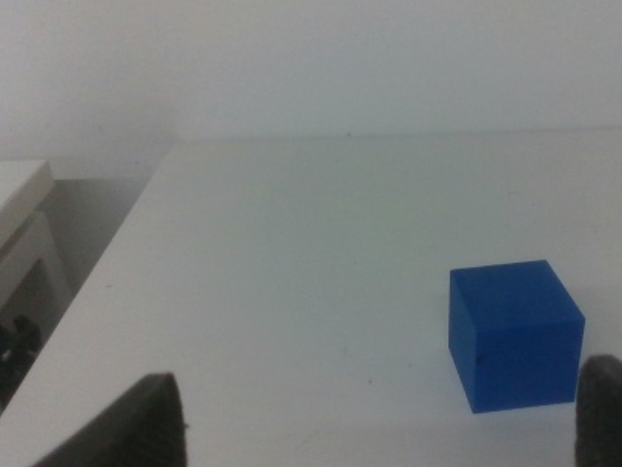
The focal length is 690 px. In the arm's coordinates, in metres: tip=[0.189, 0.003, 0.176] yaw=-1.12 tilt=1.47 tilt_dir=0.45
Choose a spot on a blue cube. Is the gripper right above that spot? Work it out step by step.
Blue cube: pixel (516, 334)
Going straight down, the gripper lands: below the picture
Gap right in the picture ≈ 0.060 m
Gap up in the picture ≈ 0.159 m
Picture right, in the arm's axes = (cos(yaw), sin(yaw)) = (cos(-1.12), sin(-1.12)) = (0.436, -0.900)
Picture up, in the arm's axes = (-sin(yaw), cos(yaw)) = (0.900, 0.436)
Move = gap right · picture right + gap up · picture up = 0.060 · (0.436, -0.900) + 0.159 · (0.900, 0.436) = (0.169, 0.015) m
Target = tip + move = (0.189, 0.003) + (0.169, 0.015) = (0.358, 0.018) m
Distance to move = √(0.169² + 0.015²) = 0.170 m
Lined up (within 0.02 m)? 0.170 ≥ 0.02, so no
